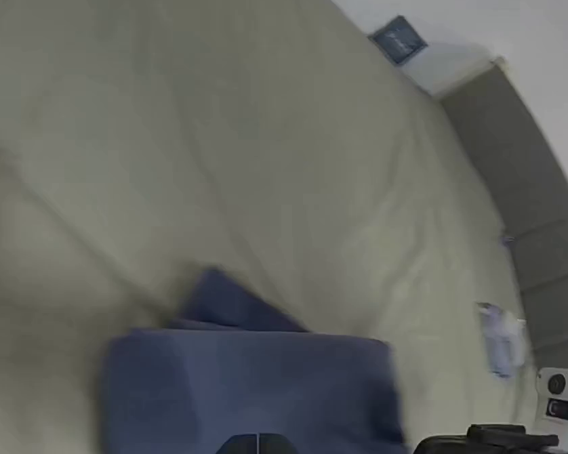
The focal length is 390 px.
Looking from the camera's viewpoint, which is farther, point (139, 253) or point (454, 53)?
point (454, 53)

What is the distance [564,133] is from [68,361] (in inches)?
83.11

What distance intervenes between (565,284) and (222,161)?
103.4cm

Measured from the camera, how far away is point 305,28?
0.561m

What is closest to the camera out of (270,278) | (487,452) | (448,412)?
(487,452)

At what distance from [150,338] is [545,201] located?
1193 millimetres

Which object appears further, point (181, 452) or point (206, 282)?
point (206, 282)

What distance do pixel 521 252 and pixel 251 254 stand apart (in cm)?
103.5

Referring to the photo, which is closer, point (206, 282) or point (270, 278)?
point (206, 282)

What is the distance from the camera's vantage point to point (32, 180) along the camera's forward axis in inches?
6.74

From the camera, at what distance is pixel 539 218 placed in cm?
99.3

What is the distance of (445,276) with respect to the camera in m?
0.518

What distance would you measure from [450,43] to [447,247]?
0.988 m

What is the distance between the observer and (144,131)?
0.241 meters

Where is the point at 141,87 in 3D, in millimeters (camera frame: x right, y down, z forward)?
(-101, -103, 256)

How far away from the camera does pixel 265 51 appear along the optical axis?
418mm

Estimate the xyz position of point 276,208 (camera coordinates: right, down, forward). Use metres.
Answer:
(-0.005, -0.015, 0.304)

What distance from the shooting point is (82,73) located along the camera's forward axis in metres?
0.222

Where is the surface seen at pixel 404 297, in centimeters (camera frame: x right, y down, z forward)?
(13.0, 7.3, 39.8)

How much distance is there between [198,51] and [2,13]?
17.3 centimetres

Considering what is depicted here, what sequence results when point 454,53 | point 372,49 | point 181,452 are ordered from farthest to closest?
point 454,53 → point 372,49 → point 181,452

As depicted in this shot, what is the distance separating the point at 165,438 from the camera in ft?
0.501

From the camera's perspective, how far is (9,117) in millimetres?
174
